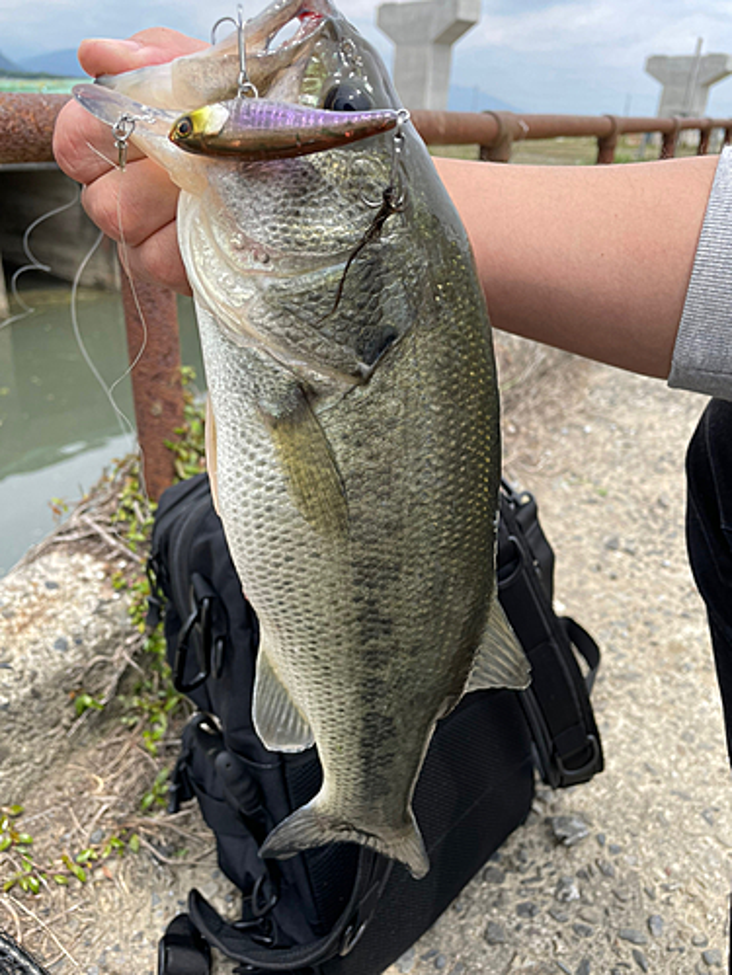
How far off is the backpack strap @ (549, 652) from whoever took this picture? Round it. 0.93 m.
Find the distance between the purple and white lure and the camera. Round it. 0.48 m.
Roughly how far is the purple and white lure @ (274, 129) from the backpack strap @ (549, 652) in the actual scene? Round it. 0.57 m.
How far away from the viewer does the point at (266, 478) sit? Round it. 0.58 m.
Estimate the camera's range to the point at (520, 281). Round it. 0.64 m.
